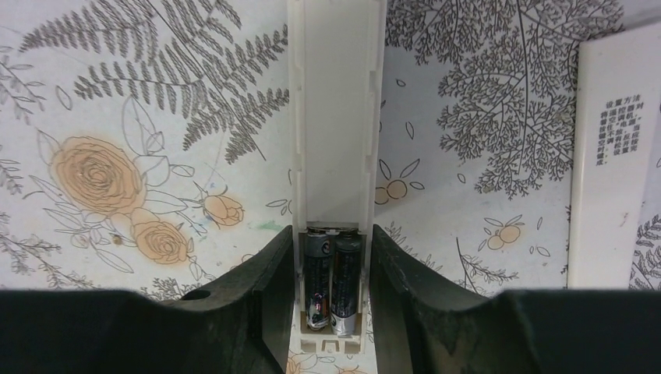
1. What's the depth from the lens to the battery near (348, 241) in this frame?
Approximately 0.126 m.
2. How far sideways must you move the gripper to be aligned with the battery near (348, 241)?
Right: 0.006 m.
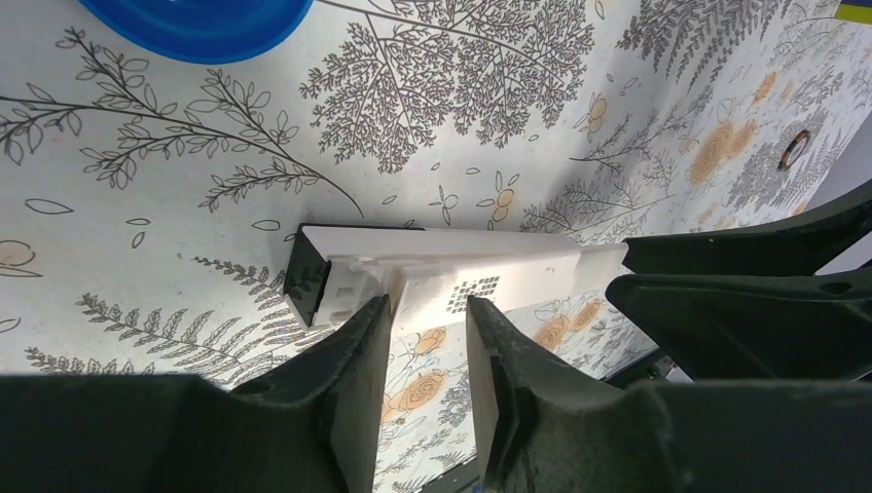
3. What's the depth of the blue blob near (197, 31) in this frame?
Approximately 0.091 m.
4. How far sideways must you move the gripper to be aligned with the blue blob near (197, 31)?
Left: 0.048 m.
